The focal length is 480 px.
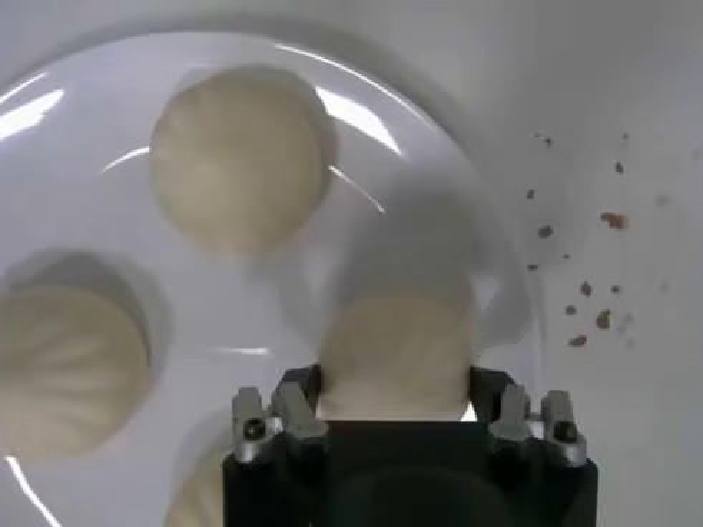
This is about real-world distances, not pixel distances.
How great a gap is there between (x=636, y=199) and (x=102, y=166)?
0.29 meters

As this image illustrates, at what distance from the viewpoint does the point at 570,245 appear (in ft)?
0.87

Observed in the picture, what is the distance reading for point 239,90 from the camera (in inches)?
8.76

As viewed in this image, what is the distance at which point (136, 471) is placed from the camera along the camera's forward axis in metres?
0.24

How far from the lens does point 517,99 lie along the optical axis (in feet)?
0.86

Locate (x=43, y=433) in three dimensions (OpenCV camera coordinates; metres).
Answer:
(-0.125, 0.069, 0.197)

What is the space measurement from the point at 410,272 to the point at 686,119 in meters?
0.19

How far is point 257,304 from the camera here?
24.6 cm

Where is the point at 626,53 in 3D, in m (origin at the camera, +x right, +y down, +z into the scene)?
(0.160, -0.122, 0.268)

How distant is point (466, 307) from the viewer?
0.25 meters

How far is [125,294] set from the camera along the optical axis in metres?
0.24

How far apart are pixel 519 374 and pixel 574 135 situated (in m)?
0.14

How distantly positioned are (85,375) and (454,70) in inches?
9.20

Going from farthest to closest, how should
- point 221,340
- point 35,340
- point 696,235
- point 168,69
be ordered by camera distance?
point 696,235, point 221,340, point 168,69, point 35,340

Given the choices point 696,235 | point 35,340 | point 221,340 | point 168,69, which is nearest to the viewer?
point 35,340

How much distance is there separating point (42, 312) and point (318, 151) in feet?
0.46

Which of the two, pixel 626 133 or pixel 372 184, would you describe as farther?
pixel 626 133

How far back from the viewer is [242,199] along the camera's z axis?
219 mm

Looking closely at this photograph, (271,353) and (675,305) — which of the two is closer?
(271,353)

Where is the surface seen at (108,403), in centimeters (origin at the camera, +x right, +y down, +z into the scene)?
(-10.4, 6.0, 20.6)

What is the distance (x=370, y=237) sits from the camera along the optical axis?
24.6 cm

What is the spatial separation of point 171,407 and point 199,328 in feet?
0.14
